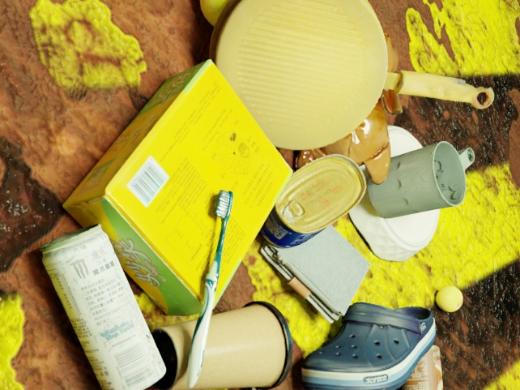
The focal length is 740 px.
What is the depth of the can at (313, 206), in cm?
86.8
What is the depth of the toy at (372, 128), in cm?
95.8
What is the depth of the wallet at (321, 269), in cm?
90.0
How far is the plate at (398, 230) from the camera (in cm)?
106.9
